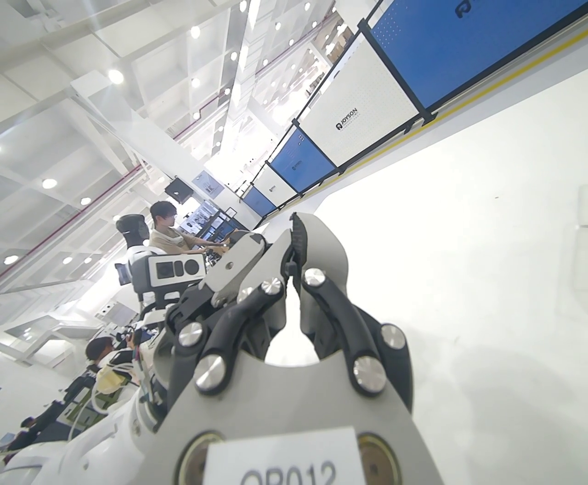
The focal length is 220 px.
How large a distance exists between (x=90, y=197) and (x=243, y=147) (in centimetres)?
382.9

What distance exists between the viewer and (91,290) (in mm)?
5190

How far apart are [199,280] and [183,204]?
5049 millimetres

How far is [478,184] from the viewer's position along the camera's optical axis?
27.9cm

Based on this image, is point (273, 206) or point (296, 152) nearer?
point (296, 152)

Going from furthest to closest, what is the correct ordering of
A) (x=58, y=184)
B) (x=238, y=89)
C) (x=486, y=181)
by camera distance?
1. (x=238, y=89)
2. (x=58, y=184)
3. (x=486, y=181)

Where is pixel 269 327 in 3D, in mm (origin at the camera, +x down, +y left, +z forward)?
(40, 11, 88)

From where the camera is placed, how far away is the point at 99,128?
395.3 cm

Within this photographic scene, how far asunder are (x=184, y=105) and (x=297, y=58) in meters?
3.32

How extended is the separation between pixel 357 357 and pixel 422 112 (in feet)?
8.86

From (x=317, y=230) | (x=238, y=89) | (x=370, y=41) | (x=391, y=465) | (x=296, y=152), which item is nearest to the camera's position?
(x=391, y=465)

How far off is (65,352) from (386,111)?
24.756ft

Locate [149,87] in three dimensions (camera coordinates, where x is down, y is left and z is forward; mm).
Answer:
(-3027, 3092, 4285)

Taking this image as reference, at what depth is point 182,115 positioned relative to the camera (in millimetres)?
5018

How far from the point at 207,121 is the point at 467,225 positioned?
6646 millimetres

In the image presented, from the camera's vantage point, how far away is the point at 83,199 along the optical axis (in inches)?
177.34

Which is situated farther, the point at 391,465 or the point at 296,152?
the point at 296,152

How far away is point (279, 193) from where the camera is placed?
449.6cm

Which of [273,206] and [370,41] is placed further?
[273,206]

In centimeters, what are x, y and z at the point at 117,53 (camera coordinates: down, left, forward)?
(-303.5, 305.5, 345.9)

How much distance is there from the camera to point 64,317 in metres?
4.79

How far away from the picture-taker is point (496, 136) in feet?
1.03

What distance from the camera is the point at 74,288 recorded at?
5.11m
